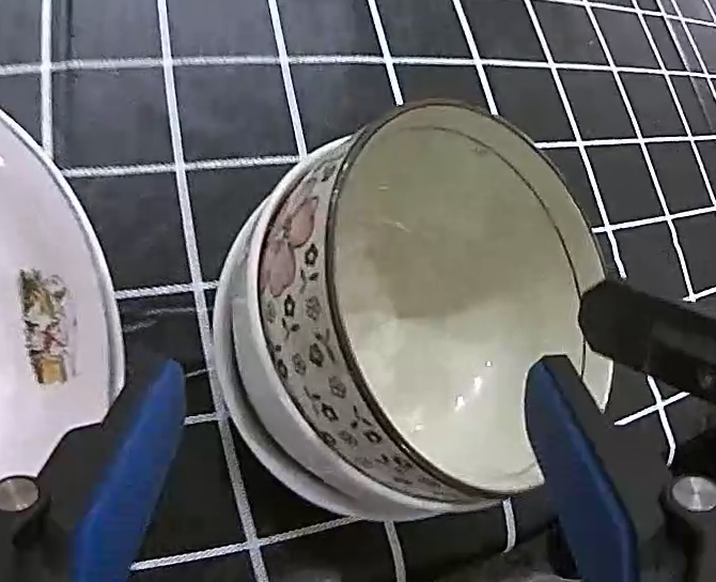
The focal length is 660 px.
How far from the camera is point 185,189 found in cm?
24.1

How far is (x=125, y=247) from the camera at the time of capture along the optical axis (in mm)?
227

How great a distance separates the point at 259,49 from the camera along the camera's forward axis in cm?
26.7

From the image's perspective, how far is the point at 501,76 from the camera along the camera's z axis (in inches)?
12.45

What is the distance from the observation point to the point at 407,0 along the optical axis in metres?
0.305

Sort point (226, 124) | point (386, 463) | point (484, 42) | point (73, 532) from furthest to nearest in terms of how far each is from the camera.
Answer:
point (484, 42) → point (226, 124) → point (386, 463) → point (73, 532)

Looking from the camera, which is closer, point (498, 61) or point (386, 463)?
point (386, 463)

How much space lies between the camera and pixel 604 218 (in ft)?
1.043

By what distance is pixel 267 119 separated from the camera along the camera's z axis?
0.261 m

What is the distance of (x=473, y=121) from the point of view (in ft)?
0.585

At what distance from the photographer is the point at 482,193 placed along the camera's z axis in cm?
19.1

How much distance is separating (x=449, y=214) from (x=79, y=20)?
0.571 ft

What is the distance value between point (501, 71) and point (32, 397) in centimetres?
26.4

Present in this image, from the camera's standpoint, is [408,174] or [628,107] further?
[628,107]

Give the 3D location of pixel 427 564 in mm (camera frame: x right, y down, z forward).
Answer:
(27, 108, 241)

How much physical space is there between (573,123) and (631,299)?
0.740ft

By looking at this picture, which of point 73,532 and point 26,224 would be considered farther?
point 26,224

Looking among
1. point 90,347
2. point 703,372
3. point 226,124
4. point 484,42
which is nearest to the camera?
point 703,372

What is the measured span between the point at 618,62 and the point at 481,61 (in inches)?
4.19

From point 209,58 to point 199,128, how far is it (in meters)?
0.034

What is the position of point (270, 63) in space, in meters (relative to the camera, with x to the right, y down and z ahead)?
(-0.037, -0.097, 0.267)

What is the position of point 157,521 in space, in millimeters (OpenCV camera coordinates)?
(-67, 81, 209)

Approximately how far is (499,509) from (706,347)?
16.8cm
